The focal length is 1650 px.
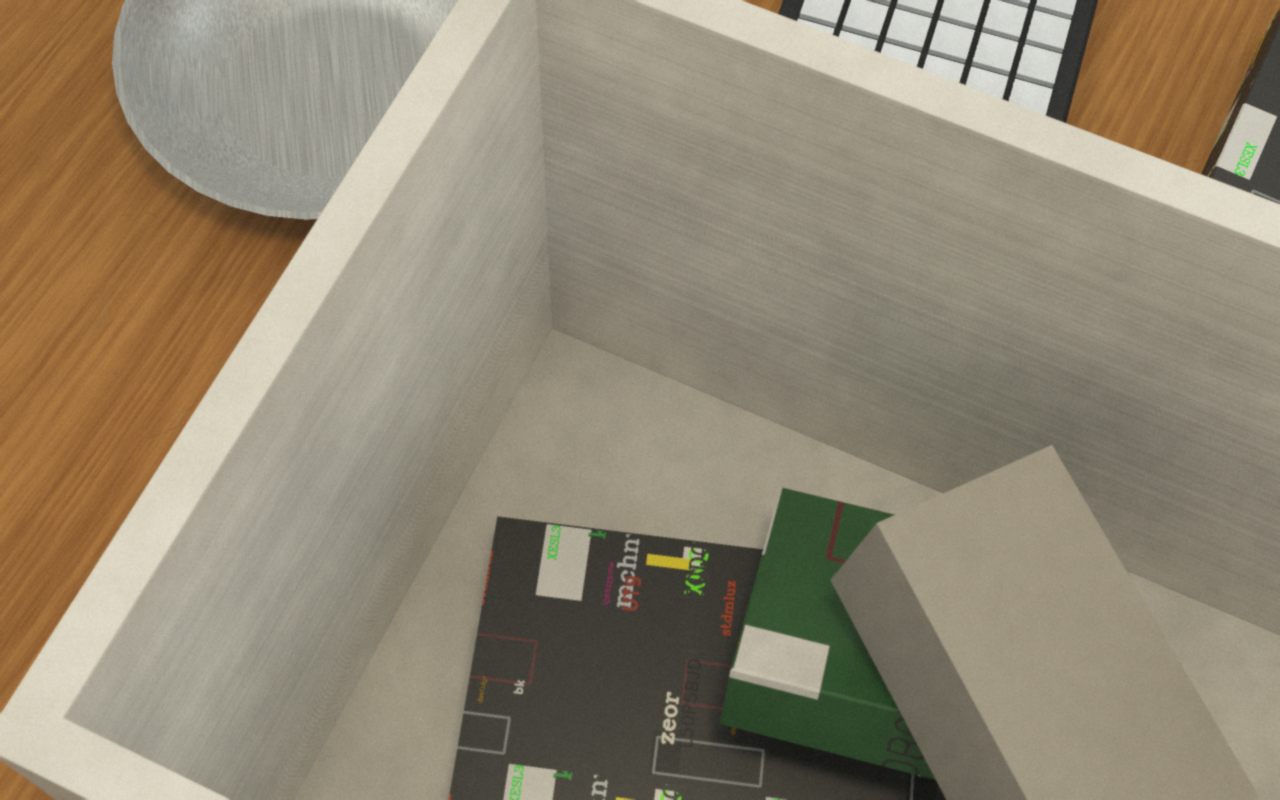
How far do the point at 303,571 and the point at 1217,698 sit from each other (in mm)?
332

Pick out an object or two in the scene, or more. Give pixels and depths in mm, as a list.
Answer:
- bowl (266, 90): 698 mm

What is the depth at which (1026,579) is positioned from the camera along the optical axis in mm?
459

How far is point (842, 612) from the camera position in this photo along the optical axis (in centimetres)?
53.0

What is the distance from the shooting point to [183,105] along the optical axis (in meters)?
0.683

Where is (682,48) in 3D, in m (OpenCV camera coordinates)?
(0.012, -0.098, 0.462)

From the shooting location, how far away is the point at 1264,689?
1.960ft

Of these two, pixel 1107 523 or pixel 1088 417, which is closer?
pixel 1088 417

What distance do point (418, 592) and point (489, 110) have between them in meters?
0.206

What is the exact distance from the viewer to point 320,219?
0.420 metres

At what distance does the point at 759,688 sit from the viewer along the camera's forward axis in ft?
1.676

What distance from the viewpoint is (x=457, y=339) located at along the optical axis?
1.755ft

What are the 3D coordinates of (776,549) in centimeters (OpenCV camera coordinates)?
(4.5, 5.0, 54.9)

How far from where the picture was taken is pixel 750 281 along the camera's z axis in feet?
1.820

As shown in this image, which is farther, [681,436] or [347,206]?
[681,436]

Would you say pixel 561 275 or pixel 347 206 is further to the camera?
pixel 561 275

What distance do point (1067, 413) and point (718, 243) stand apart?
12.7cm

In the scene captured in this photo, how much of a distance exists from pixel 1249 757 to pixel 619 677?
0.744 feet
